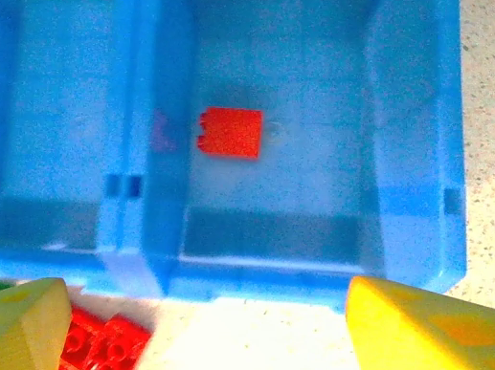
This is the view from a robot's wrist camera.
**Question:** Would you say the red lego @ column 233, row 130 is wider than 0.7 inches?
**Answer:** yes

